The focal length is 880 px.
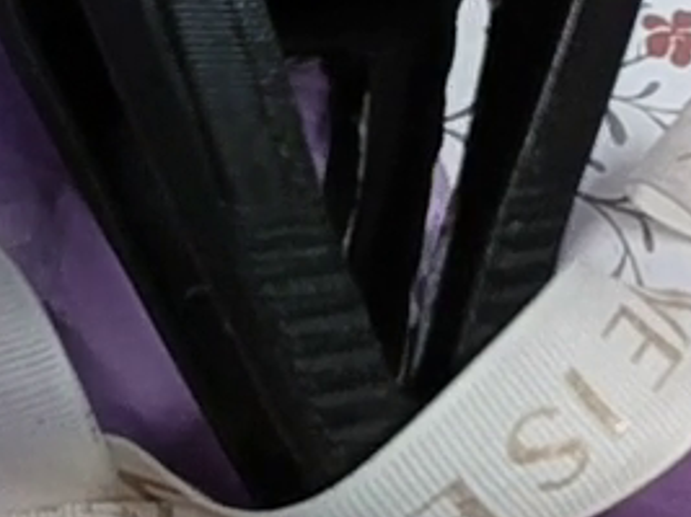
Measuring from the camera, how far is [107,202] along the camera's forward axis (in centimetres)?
9.3

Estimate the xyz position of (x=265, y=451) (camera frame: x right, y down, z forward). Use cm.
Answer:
(-0.8, 1.9, 8.6)

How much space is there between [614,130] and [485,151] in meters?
0.112

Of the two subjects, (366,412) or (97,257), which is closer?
(366,412)

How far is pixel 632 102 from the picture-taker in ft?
0.634

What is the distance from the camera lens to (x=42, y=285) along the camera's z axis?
0.430ft

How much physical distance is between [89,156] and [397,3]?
0.126 feet

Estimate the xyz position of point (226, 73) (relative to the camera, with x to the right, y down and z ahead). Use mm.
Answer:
(-9, -15, 69)

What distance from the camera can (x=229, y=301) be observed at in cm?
7.7

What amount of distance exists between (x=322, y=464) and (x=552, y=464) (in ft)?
0.072

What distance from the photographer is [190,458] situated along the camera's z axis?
0.121 metres

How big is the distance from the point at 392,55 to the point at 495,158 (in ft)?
0.071

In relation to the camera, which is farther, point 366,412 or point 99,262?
point 99,262

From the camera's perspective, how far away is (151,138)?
0.072 m

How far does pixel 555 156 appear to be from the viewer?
8.6cm

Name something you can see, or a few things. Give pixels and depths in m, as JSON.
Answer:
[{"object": "cream ribbon", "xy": [591, 394], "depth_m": 0.085}]

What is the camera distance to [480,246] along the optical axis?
0.285 feet
